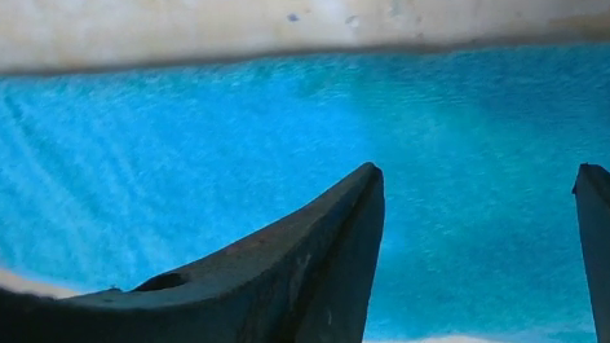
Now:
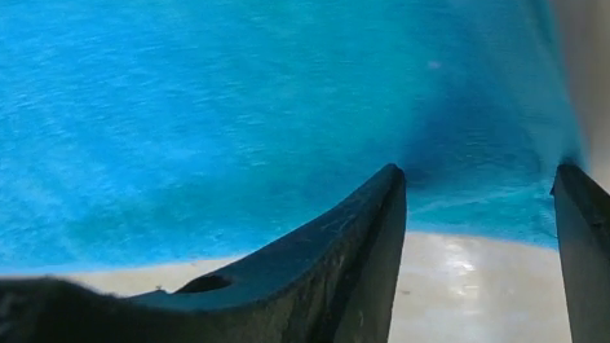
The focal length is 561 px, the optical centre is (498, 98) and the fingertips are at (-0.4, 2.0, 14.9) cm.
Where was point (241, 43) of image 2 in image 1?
[471, 170]
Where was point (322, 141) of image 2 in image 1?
[493, 264]
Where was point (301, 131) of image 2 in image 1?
[480, 250]
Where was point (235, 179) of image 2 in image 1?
[409, 278]
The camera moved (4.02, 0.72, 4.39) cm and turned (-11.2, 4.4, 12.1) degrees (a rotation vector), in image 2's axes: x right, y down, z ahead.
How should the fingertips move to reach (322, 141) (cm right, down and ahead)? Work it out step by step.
Match in image 1: (493, 264)
Lens distortion: small
Without the rotation = (493, 264) rotated by (11.2, -4.4, -12.1) degrees = (473, 153)
Shift in x = 473 - 322 = 151 px
Pixels from centre = 473 - 498 = -25 px
Depth = (focal length * move right - pixels from centre * move ahead) / shift = (561 * 4.02 - (-25) * 4.39) / 151 = (2255.22 - (-109.75)) / 151 = 2364.97 / 151 = 15.7 cm
Right of the camera = (x - centre x) * depth / focal length = (322 - 498) * 15.7 / 561 = -4.9 cm
Down from the camera = (y - centre y) * depth / focal length = (141 - 98) * 15.7 / 561 = 1.2 cm
Offset = (right, down, depth) - fingertips = (-4.9, 1.2, 15.7) - (-0.4, 2.0, 14.9) = (-4.5, -0.8, 0.8) cm
Is that point where the fingertips would close? maybe
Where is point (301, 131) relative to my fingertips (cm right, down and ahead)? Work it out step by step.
Match in image 1: (480, 250)
Lens distortion: small
Without the rotation = (480, 250) rotated by (11.2, -4.4, -12.1) degrees = (458, 143)
Shift in x = 458 - 301 = 157 px
Pixels from centre = 458 - 498 = -40 px
Depth = (focal length * move right - pixels from centre * move ahead) / shift = (561 * 4.02 - (-40) * 4.39) / 157 = (2255.22 - (-175.6)) / 157 = 2430.82 / 157 = 15.5 cm
Right of the camera = (x - centre x) * depth / focal length = (301 - 498) * 15.5 / 561 = -5.4 cm
Down from the camera = (y - centre y) * depth / focal length = (131 - 98) * 15.5 / 561 = 0.9 cm
Offset = (right, down, depth) - fingertips = (-5.4, 0.9, 15.5) - (-0.4, 2.0, 14.9) = (-5.0, -1.1, 0.6) cm
Is that point where the fingertips would close? no
